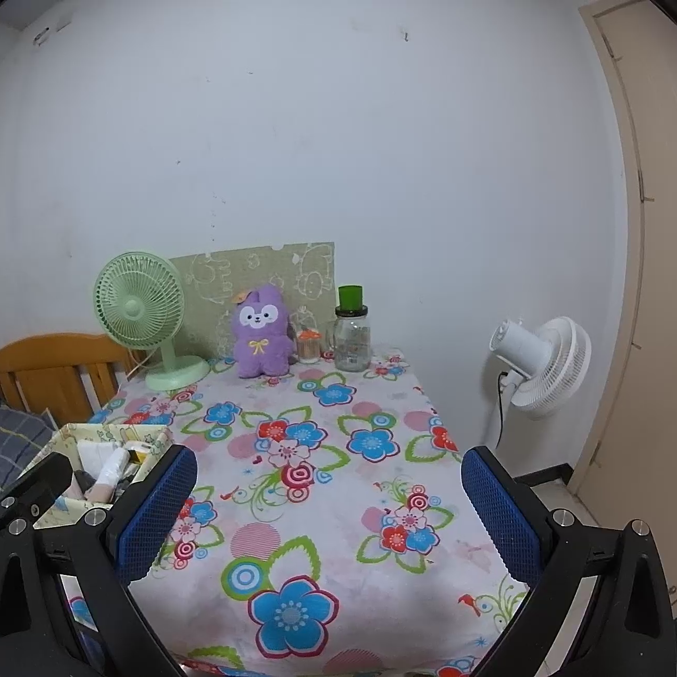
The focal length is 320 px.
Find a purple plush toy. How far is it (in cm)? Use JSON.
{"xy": [259, 321], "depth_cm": 71.7}
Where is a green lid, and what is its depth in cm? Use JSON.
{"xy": [349, 292], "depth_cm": 66.5}
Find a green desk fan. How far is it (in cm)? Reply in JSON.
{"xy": [138, 290], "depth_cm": 55.2}
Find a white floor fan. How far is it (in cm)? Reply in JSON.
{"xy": [549, 363], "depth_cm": 66.1}
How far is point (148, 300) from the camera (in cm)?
56.4
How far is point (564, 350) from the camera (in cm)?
61.8
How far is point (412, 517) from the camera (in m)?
0.336
